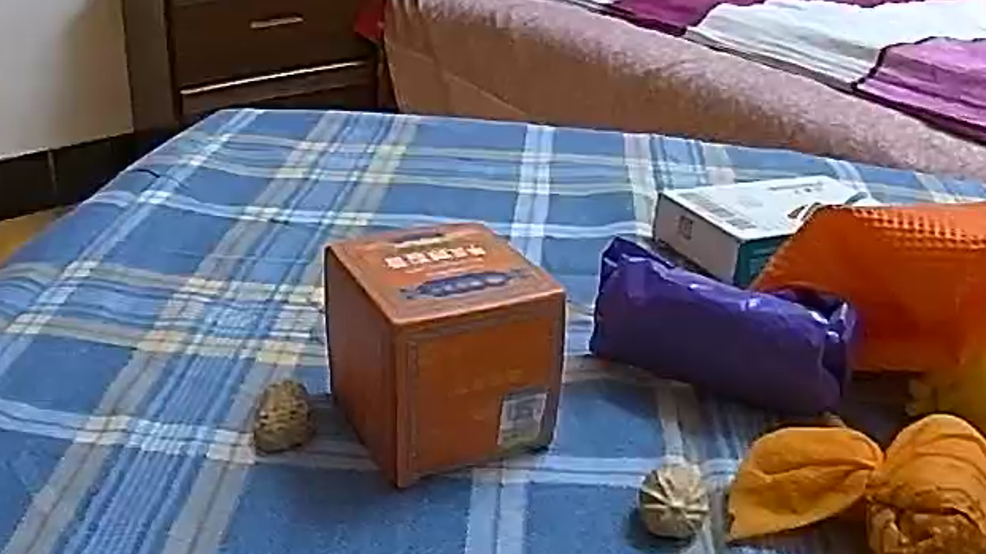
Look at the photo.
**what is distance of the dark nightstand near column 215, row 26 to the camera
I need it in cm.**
It's about 157.4 cm away.

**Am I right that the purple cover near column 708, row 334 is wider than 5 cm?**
No.

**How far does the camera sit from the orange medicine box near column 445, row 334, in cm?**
Its depth is about 21.6 cm.

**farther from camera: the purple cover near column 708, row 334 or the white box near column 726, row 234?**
That's the white box.

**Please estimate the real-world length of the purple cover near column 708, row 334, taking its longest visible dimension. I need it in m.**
Somewhere around 0.071 m.

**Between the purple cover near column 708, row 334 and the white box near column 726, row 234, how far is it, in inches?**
3.2 in

